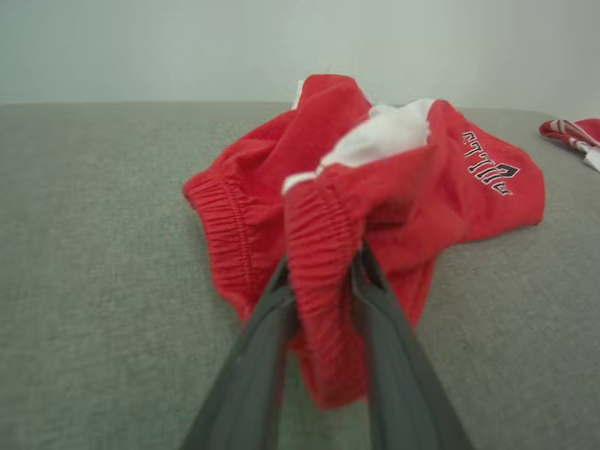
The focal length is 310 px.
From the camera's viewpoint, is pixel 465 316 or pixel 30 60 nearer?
pixel 465 316

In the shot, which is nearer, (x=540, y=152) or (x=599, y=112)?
(x=540, y=152)

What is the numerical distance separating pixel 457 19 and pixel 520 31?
162mm

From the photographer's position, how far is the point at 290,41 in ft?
1.544

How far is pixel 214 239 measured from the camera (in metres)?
0.136

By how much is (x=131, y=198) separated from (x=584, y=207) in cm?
36.1

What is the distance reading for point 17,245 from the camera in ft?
0.463

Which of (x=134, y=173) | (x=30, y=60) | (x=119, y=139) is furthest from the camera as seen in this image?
(x=30, y=60)

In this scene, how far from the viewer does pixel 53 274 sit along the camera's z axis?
0.132 meters

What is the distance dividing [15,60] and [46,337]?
44.7 centimetres

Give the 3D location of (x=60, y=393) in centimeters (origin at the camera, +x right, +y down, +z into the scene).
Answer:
(-8.1, 5.7, 10.0)

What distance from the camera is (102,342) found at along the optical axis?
0.115 m

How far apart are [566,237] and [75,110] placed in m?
0.391

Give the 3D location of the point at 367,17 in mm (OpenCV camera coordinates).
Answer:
(107, -329, 480)

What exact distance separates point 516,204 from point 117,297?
24.7cm

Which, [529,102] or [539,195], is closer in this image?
[539,195]

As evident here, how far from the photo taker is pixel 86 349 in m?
0.112

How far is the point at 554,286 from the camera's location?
171mm

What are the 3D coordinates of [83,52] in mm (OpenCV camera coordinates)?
(-279, -222, 403)

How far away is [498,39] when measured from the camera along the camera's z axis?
0.559m

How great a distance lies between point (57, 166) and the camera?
7.40 inches

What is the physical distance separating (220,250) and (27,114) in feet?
0.708

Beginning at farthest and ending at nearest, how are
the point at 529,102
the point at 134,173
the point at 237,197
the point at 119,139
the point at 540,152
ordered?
the point at 529,102, the point at 540,152, the point at 119,139, the point at 134,173, the point at 237,197
